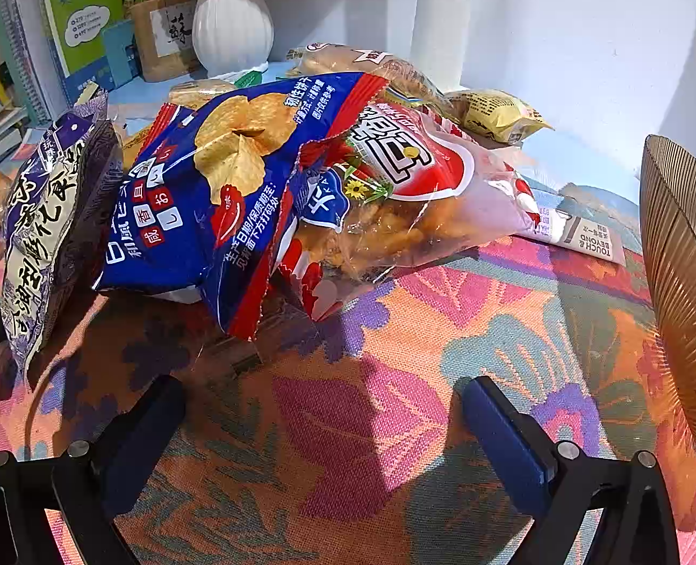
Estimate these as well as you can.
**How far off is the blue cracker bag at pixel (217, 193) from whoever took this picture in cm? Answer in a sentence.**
I'd say 8.2 centimeters.

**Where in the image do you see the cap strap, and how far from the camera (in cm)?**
I can't answer that: there isn't a cap strap in the photo.

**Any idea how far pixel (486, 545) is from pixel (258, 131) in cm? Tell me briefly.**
Somewhere around 14.7 centimeters.

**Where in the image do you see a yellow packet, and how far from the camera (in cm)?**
(502, 115), 18.0 centimeters

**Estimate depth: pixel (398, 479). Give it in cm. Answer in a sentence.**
It's about 9.2 centimeters away.

